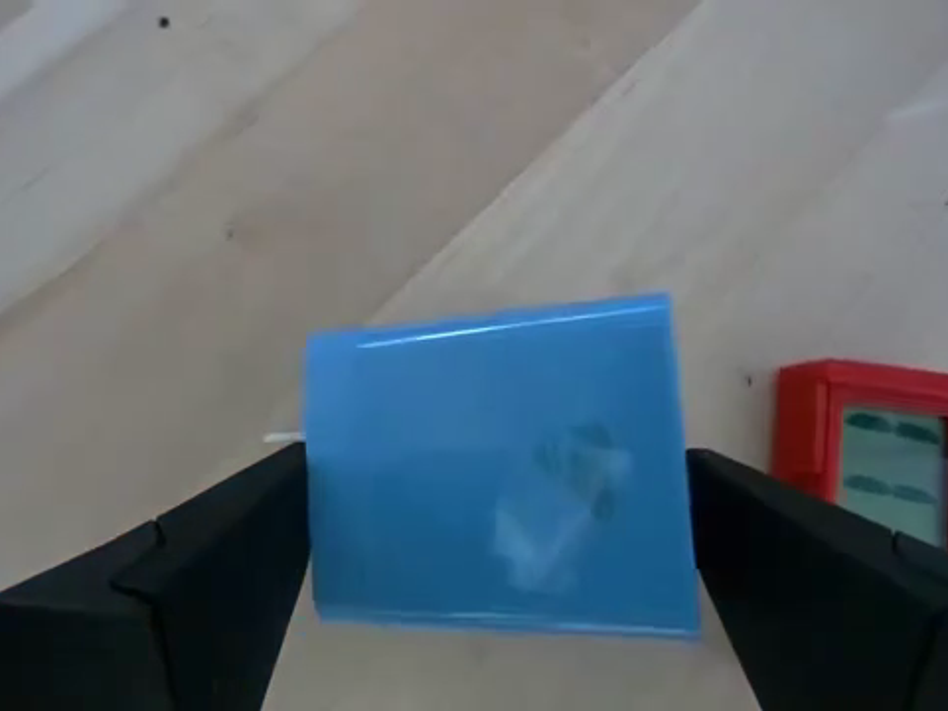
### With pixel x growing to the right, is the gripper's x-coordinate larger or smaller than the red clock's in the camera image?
Smaller

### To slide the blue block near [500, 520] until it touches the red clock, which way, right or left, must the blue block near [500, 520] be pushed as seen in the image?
Right

